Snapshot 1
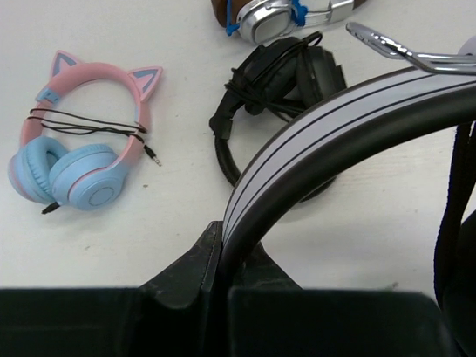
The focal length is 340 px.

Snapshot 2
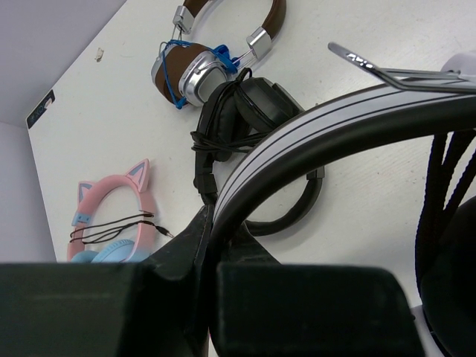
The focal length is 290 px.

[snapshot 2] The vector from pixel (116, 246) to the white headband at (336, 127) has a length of 15.4 inches.
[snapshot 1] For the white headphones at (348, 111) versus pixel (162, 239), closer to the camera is the white headphones at (348, 111).
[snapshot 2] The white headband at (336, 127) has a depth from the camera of 2.9 inches.
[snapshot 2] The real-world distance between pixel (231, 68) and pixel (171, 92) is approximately 3.3 inches.
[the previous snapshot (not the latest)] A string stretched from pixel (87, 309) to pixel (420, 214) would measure 16.1 inches.
